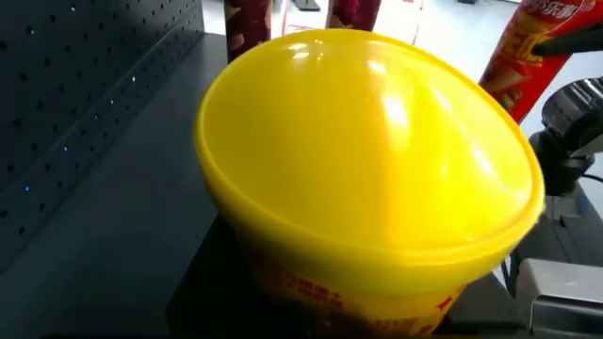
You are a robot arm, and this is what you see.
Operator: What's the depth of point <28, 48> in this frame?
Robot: 250 mm
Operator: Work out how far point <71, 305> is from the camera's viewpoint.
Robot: 237 mm
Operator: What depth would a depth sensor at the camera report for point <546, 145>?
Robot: 445 mm
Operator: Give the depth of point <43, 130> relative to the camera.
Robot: 273 mm
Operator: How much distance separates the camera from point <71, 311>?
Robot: 234 mm
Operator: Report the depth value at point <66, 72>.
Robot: 290 mm
